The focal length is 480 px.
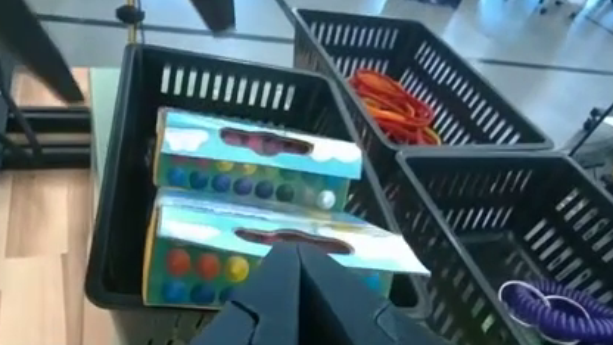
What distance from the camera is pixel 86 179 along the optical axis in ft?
1.411

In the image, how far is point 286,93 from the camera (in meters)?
0.278

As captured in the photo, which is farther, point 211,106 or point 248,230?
point 211,106

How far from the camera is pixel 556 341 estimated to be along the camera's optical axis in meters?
0.223

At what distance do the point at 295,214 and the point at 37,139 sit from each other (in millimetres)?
374

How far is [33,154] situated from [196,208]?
0.352 m

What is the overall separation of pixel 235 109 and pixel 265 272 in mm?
201

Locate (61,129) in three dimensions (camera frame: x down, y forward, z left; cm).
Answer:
(-4.3, 44.8, 24.2)

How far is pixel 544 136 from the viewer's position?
297 millimetres

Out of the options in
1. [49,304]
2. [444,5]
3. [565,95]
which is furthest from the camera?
[444,5]

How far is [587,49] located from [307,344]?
4858 mm

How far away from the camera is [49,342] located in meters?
0.309

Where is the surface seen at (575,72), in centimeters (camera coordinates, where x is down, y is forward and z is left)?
(-73.6, 375.0, -197.8)

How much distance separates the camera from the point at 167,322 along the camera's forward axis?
144 millimetres

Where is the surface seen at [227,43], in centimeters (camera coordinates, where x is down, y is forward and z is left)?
(-70.9, 260.7, 43.8)

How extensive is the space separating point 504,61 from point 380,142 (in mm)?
3655

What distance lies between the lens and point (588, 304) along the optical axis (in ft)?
0.794

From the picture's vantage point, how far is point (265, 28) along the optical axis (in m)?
2.914

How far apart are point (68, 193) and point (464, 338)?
35.2cm

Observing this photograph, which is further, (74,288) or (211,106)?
(74,288)

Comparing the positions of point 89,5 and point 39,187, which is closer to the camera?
point 39,187

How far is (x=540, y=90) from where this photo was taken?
3.307 m

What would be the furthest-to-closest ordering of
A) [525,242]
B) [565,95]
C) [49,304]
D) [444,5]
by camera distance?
[444,5] → [565,95] → [49,304] → [525,242]
